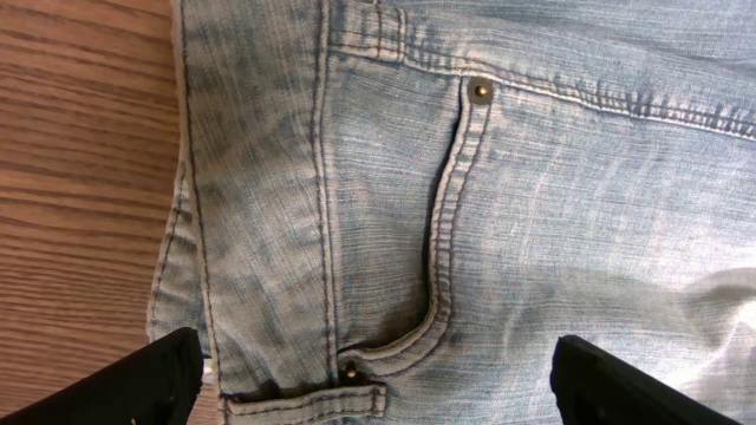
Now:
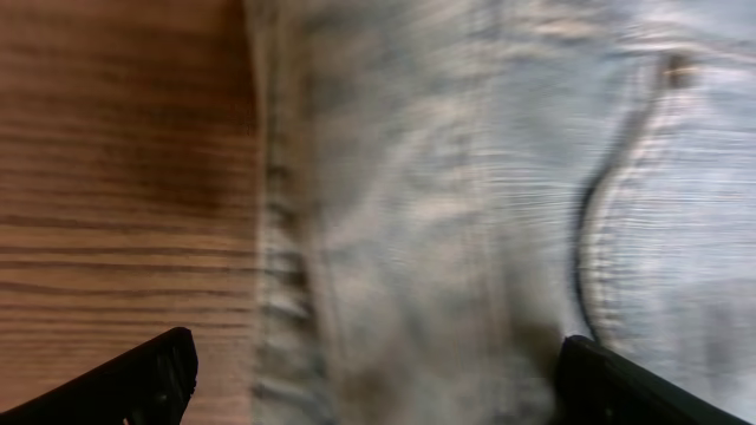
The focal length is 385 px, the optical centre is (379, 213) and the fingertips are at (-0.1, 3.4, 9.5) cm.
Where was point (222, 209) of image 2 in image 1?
[163, 172]
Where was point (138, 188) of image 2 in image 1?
[98, 149]
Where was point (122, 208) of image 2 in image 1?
[84, 163]
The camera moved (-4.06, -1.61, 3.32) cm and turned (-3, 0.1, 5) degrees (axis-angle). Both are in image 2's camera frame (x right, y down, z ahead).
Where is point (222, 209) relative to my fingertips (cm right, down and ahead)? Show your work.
In image 1: (163, 172)
Lens distortion: small
With the camera's turn undone = (163, 172) rotated by (3, -0.1, -5) degrees = (157, 171)
Parallax in x = 157 - 222 = -65 px
Pixels from centre = 157 - 379 = -222 px
Depth = (focal length × move right - pixels from centre × move ahead) / parallax = (385 × (-4.06) - (-222) × 3.32) / (-65) = (-1563.1 - (-737.04)) / (-65) = -826.06 / (-65) = 12.7 cm
Right of the camera = (x - centre x) × depth / focal length = (222 - 379) × 12.7 / 385 = -5.2 cm
Down from the camera = (y - centre y) × depth / focal length = (209 - 213) × 12.7 / 385 = -0.1 cm
From the fingertips = (right, down, depth) - fingertips = (-5.2, -0.1, 12.7) - (-0.1, 3.4, 9.5) = (-5.1, -3.5, 3.2) cm
Between the fingers? no
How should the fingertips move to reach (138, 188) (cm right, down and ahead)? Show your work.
In image 1: (98, 149)
Lens distortion: small
With the camera's turn undone = (98, 149) rotated by (3, -0.1, -5) degrees = (89, 153)
Parallax in x = 89 - 138 = -49 px
Pixels from centre = 89 - 379 = -290 px
Depth = (focal length × move right - pixels from centre × move ahead) / parallax = (385 × (-4.06) - (-290) × 3.32) / (-49) = (-1563.1 - (-962.8)) / (-49) = -600.3 / (-49) = 12.3 cm
Right of the camera = (x - centre x) × depth / focal length = (138 - 379) × 12.3 / 385 = -7.7 cm
Down from the camera = (y - centre y) × depth / focal length = (188 - 213) × 12.3 / 385 = -0.8 cm
From the fingertips = (right, down, depth) - fingertips = (-7.7, -0.8, 12.3) - (-0.1, 3.4, 9.5) = (-7.6, -4.2, 2.8) cm
Between the fingers? no
